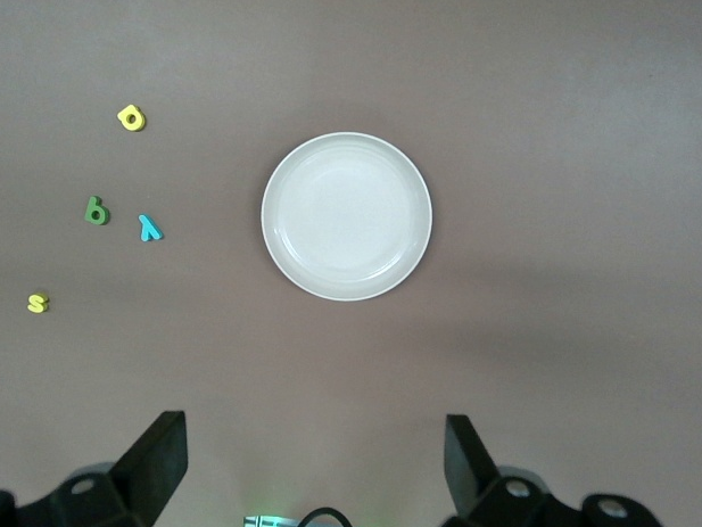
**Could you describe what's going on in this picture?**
A round white plate sits on a plain grey-brown surface, with a few small colourful letter shapes scattered to its left. Two black gripper fingers reach in from the bottom corners. Between them, at the bottom edge, there is a bit of a curved black piece and something teal-green.

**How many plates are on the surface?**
Just one.

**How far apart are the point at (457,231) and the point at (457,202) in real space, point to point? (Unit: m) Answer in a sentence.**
It comes to 0.036 metres.

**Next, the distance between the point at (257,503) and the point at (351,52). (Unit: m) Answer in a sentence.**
The distance is about 0.631 metres.

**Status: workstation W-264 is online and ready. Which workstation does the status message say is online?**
W-264

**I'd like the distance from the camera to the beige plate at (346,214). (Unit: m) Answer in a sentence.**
That's 0.531 metres.

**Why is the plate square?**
It isn't; the plate is round.

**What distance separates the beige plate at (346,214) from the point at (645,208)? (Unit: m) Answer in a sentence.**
It's about 0.360 metres.

